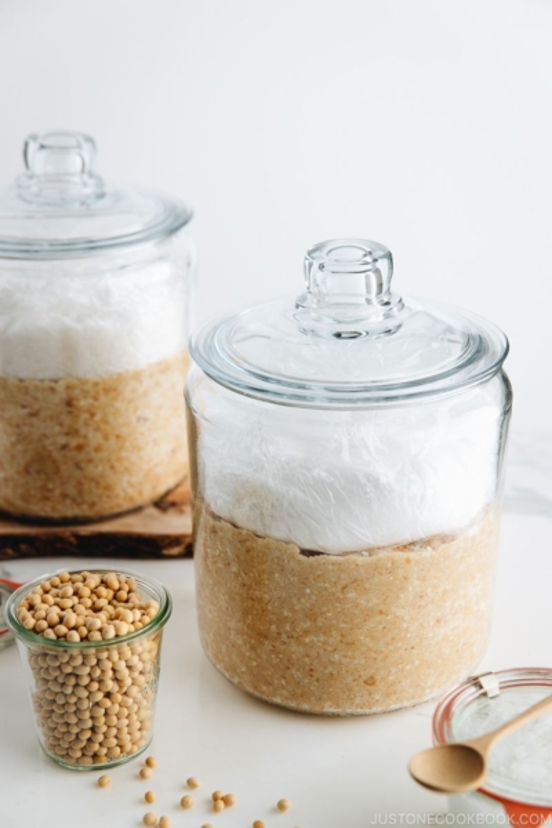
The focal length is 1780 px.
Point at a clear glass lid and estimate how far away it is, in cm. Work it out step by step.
Location: (348, 338)
Edges: (193, 341), (505, 338)
Size in pixels = √((505 - 193)² + (341 - 338)²) = 312 px
Physical size ≈ 17.5 cm
Depth = focal length × physical size / size in pixels = 1780 × 17.5 / 312 = 99.8 cm
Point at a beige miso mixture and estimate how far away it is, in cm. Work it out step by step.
Location: (344, 616)
Edges: (200, 613), (490, 616)
Size in pixels = √((490 - 200)² + (616 - 613)²) = 290 px
Physical size ≈ 16.3 cm
Depth = focal length × physical size / size in pixels = 1780 × 16.3 / 290 = 100.0 cm
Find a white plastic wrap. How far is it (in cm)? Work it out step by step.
Location: (348, 468)
Edges: (199, 468), (497, 462)
Size in pixels = √((497 - 199)² + (468 - 462)²) = 298 px
Physical size ≈ 16.2 cm
Depth = focal length × physical size / size in pixels = 1780 × 16.2 / 298 = 96.8 cm
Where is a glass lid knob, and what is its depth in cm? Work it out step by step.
Location: (348, 290)
Edges: (342, 338), (355, 239)
Size in pixels = √((355 - 342)² + (338 - 239)²) = 100 px
Physical size ≈ 5.6 cm
Depth = focal length × physical size / size in pixels = 1780 × 5.6 / 100 = 99.7 cm
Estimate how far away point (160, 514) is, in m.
1.241
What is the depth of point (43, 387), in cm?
117.5
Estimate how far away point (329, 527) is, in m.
0.959
